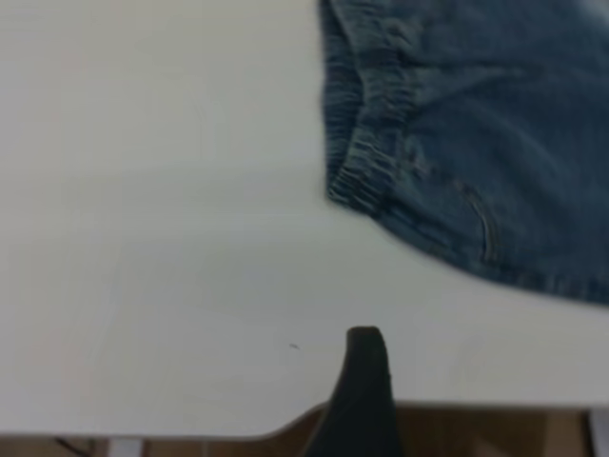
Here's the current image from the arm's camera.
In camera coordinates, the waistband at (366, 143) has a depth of 44.9 cm.
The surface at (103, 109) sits 47.8 cm from the camera.
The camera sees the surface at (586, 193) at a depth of 45.2 cm.
